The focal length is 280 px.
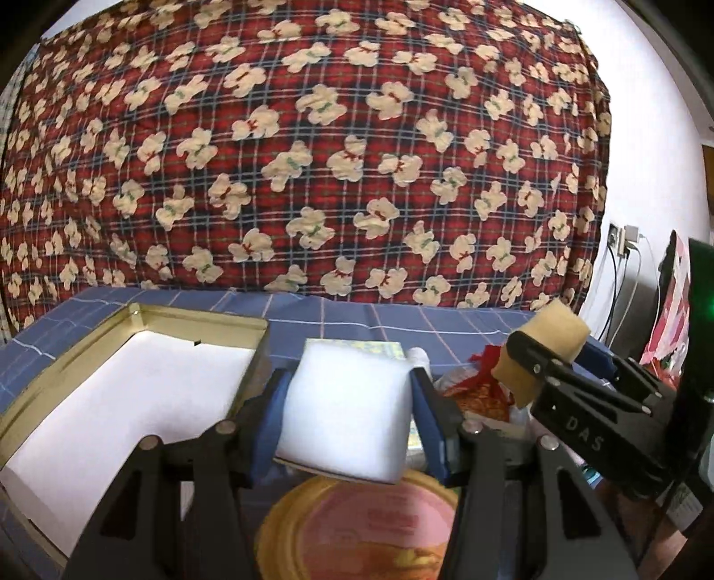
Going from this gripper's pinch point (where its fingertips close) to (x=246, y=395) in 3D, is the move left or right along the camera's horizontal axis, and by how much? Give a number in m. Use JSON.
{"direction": "left", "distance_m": 0.076}

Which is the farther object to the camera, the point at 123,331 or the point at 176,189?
the point at 176,189

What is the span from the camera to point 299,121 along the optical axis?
0.34 m

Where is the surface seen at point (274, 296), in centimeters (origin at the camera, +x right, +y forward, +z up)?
(-12.8, 45.5, 1.6)

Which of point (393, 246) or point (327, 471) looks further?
point (393, 246)

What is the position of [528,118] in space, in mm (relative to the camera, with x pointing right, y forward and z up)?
(385, 387, 403)

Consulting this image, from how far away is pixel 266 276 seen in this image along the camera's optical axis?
1.494 feet

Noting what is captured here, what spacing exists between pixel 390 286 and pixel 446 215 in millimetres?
170

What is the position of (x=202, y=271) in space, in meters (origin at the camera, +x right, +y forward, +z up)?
(-0.259, 0.430, 0.060)

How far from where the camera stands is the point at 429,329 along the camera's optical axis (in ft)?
1.38

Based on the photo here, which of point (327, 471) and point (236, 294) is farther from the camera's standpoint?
point (236, 294)

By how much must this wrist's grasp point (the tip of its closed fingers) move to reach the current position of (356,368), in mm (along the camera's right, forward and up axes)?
(3, -16, 8)

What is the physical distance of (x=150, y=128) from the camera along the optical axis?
11.75 inches

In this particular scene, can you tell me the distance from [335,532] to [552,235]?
26.95 inches

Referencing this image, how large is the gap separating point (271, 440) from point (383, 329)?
1.080 feet

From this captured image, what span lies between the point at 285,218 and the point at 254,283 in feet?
0.42

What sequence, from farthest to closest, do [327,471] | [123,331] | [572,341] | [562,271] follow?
[562,271] → [123,331] → [572,341] → [327,471]

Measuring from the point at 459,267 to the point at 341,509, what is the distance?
488 mm

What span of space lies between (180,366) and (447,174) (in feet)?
1.60

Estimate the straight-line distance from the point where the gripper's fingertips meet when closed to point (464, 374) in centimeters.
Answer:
16.1

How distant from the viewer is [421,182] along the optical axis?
0.42 metres

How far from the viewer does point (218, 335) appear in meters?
0.28

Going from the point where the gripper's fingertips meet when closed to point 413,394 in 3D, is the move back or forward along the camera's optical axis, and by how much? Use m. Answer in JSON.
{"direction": "back", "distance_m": 0.022}

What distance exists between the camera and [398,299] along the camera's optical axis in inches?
20.27

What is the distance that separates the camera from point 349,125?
0.36 m

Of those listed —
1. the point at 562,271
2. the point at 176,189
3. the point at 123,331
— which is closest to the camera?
the point at 123,331

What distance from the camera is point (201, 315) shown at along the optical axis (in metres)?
0.28
